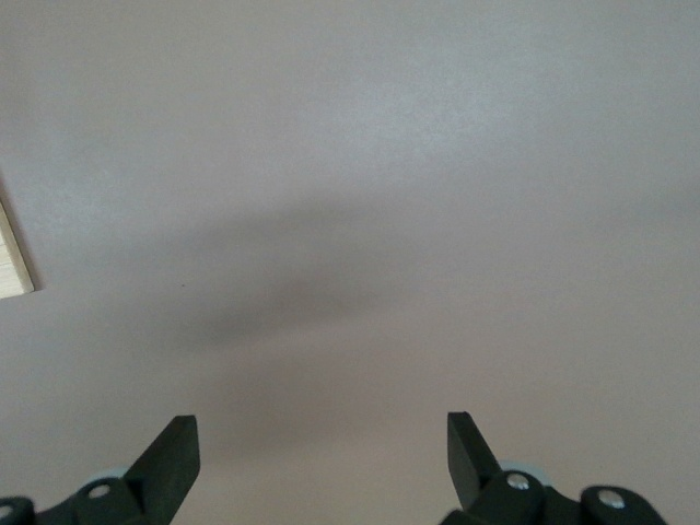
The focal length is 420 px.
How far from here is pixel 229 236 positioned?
1.673ft

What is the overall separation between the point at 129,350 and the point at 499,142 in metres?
0.525

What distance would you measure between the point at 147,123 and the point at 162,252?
5.94 inches

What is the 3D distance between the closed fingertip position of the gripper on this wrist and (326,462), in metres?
0.469

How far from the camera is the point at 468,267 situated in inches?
20.15

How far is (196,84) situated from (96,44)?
115 millimetres

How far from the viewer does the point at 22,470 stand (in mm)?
594

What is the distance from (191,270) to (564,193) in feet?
1.492

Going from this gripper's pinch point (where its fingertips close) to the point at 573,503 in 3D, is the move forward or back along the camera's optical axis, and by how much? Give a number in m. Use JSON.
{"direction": "back", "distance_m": 0.061}

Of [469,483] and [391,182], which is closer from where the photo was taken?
[469,483]

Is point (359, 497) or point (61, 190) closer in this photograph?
point (61, 190)

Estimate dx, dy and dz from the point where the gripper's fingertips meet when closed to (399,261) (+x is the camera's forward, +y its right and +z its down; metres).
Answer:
(0.349, 0.068, -0.063)

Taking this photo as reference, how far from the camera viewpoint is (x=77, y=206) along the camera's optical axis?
50.4 centimetres

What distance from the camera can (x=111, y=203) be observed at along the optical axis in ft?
1.651

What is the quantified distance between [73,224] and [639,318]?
0.705 meters

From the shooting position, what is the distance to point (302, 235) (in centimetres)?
50.8

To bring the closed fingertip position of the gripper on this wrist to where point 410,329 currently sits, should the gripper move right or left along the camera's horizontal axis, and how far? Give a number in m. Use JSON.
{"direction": "right", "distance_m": 0.084}

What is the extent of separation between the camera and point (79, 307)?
535 mm

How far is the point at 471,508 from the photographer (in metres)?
0.096

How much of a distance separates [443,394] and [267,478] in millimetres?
274

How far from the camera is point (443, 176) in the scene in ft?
1.598

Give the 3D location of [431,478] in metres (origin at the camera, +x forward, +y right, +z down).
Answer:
(0.583, 0.109, 0.297)

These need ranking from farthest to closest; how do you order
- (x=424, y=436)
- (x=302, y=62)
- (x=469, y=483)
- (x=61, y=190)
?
(x=424, y=436), (x=61, y=190), (x=302, y=62), (x=469, y=483)

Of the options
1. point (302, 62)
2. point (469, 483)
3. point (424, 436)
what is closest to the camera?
point (469, 483)

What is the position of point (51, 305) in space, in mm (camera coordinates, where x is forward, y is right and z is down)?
(535, -384, 53)

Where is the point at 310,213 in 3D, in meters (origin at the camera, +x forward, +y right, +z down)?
(0.501, -0.050, -0.060)

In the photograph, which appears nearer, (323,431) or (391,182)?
(391,182)
